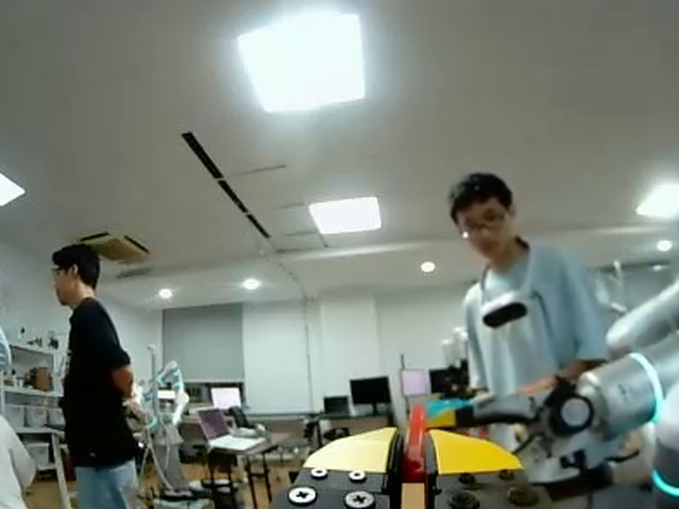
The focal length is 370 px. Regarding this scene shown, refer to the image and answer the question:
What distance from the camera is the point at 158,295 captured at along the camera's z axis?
482.0 centimetres

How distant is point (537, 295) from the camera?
75.5cm

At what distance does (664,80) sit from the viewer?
4.905ft

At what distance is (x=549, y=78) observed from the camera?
68.77 inches

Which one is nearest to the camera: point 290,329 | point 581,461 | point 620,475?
point 581,461

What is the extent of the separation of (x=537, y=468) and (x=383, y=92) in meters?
1.966

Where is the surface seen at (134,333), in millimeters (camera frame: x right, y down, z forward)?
(-3226, 1124, 4944)

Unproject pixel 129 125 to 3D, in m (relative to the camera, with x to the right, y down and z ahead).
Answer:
(-1.380, -0.810, 1.962)

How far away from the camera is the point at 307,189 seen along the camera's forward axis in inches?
115.03

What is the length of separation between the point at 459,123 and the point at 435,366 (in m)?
3.103

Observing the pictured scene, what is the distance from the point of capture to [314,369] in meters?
4.658

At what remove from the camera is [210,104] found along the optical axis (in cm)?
194.6

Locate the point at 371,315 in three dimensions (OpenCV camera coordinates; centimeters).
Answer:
(40.3, 78.8, 466.0)

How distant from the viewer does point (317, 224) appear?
3.433m

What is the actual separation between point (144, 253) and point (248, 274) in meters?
1.299

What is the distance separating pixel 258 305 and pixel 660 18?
5.298 metres

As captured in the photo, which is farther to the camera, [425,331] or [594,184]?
[425,331]

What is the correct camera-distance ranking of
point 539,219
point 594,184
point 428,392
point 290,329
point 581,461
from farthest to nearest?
point 290,329
point 428,392
point 539,219
point 594,184
point 581,461

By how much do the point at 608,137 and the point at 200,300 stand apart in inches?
208.18

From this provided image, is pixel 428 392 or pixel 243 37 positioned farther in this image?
pixel 428 392

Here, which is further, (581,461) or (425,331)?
(425,331)

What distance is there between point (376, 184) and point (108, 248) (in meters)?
2.988

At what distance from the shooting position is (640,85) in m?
1.608
